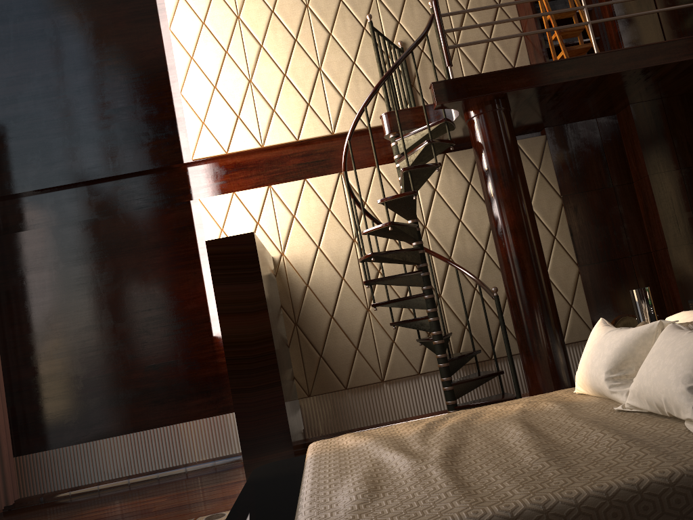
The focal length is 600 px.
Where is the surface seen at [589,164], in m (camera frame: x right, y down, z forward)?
(2.07, -0.81, 5.12)

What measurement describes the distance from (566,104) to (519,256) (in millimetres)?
1393

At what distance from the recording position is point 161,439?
476cm

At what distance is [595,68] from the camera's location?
4.12 meters

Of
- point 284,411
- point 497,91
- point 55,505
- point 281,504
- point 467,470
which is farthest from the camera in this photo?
point 55,505

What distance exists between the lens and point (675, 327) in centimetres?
200

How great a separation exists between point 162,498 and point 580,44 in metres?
4.64

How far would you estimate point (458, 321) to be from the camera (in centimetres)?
492

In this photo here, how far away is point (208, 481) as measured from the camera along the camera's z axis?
419 centimetres

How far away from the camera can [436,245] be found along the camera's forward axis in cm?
499

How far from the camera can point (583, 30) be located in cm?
527

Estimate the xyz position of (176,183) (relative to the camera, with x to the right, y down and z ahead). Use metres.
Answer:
(-1.44, -0.65, 5.09)

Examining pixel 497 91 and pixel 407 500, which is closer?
pixel 407 500

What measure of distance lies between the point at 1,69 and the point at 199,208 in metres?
2.08

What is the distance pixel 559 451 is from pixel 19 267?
15.1 feet

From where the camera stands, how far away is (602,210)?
5.06 metres

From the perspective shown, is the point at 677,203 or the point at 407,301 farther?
the point at 677,203

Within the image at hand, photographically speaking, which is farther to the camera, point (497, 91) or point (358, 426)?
point (358, 426)

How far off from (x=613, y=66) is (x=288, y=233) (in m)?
2.70

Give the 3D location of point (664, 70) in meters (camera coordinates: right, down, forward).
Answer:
(2.27, -1.35, 4.28)

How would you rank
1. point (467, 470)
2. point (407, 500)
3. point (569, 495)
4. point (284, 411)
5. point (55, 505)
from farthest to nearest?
point (55, 505)
point (284, 411)
point (467, 470)
point (407, 500)
point (569, 495)

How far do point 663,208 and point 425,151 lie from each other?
2122 millimetres

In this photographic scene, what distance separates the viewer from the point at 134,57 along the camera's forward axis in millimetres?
5147
